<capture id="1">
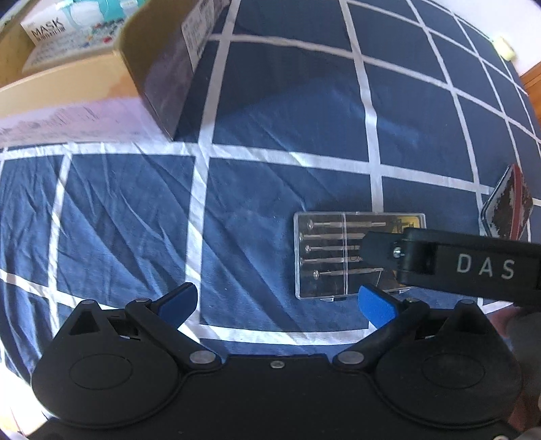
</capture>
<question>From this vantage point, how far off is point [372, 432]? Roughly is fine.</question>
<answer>About 3 centimeters from the camera.</answer>
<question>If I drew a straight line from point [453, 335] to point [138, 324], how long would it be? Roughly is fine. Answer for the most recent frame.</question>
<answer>Around 11 centimeters.</answer>
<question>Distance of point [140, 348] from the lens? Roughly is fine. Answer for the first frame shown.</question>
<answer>Maybe 6 centimeters.</answer>
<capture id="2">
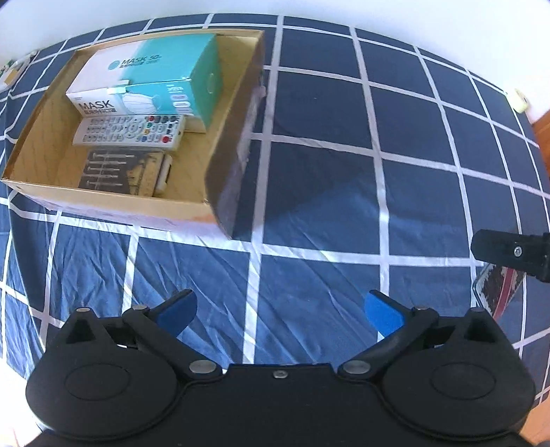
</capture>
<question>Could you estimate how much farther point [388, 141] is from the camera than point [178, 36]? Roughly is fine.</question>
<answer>Point [388, 141] is 10 centimeters farther back.</answer>
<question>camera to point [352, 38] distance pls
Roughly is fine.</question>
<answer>About 40 centimeters.</answer>
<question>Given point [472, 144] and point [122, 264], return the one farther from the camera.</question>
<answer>Point [472, 144] is further.</answer>
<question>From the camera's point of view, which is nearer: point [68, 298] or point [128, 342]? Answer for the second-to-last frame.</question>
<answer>Point [128, 342] sits closer.</answer>
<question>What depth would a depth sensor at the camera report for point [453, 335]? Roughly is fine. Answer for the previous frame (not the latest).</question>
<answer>6 centimeters.</answer>
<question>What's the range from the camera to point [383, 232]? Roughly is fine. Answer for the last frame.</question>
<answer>30 centimeters, roughly.</answer>
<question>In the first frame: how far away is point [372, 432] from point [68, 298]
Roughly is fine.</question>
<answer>29 centimeters or so.</answer>
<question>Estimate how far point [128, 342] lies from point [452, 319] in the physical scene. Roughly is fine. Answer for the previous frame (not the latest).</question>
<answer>I'd say 11 centimeters.</answer>
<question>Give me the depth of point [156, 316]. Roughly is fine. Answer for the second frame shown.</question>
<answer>That's 9 centimeters.</answer>
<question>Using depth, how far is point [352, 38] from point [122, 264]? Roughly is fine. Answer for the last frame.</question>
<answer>Approximately 55 centimeters.</answer>
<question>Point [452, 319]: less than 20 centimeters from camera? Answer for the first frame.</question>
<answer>yes</answer>
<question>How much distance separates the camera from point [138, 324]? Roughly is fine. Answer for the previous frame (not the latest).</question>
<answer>Approximately 8 centimeters.</answer>
